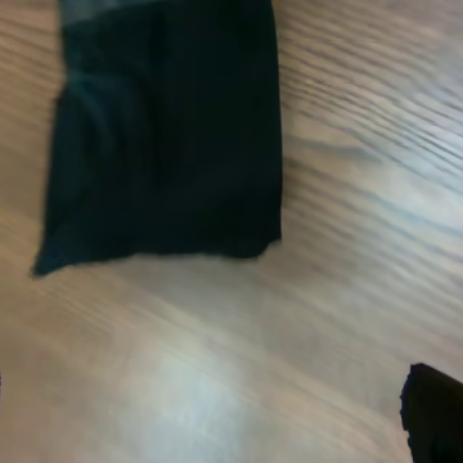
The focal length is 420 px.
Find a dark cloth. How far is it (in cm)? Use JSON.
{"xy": [165, 142], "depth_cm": 20.5}
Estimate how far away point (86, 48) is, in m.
0.216
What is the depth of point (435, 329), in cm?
21.1
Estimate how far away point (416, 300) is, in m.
0.211
